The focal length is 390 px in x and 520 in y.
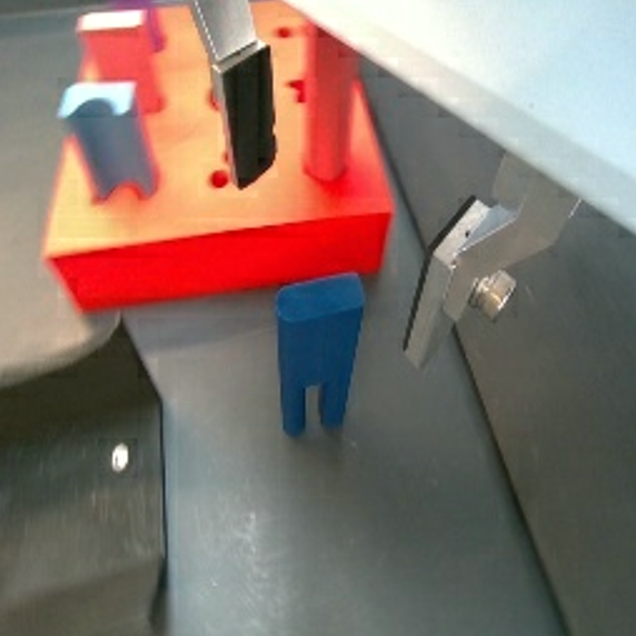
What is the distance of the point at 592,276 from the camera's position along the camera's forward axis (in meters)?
0.225

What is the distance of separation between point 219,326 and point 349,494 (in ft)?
0.414

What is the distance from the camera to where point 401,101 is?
0.360 meters

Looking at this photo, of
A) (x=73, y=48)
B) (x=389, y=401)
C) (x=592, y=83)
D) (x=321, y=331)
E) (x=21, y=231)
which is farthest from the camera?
(x=73, y=48)

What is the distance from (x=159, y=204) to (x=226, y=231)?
51mm

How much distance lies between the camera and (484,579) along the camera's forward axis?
8.67 inches

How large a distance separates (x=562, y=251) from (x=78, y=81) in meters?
0.454

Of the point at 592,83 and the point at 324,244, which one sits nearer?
the point at 592,83

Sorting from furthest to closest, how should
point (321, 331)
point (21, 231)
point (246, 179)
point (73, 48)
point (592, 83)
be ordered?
point (73, 48) → point (21, 231) → point (321, 331) → point (246, 179) → point (592, 83)

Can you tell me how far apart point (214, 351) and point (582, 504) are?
23.0 centimetres

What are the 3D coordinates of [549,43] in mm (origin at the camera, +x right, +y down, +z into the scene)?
(42, -38, 71)

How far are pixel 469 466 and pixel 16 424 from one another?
0.273 meters

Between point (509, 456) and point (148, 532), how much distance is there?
0.703ft

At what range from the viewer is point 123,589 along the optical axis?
0.192 meters

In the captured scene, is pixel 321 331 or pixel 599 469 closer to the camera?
pixel 321 331

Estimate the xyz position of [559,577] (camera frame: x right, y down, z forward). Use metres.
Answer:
(0.130, 0.105, 0.211)

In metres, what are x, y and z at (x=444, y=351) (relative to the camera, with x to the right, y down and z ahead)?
(0.090, 0.018, 0.281)

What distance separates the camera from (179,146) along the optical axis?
28.7 cm

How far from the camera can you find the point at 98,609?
182 millimetres

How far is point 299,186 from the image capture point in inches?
10.79

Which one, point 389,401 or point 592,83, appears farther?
point 389,401

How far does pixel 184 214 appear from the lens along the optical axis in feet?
0.849

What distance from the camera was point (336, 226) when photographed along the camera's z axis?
26.9 centimetres
